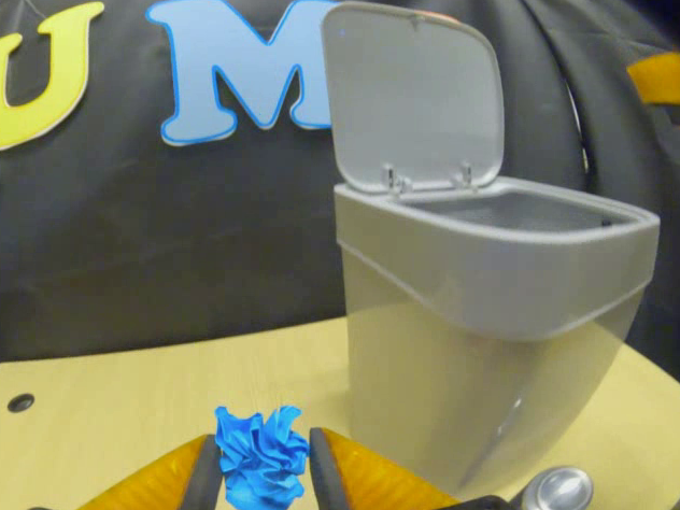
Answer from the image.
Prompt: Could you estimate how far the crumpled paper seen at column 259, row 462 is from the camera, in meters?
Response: ~0.109 m

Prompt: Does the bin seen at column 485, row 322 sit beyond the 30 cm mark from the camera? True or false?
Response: False

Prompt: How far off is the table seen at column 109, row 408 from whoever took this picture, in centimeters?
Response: ~36.4 cm

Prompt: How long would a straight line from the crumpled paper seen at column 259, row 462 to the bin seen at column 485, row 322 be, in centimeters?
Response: ~11.5 cm

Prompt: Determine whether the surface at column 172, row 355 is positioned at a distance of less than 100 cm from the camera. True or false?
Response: True

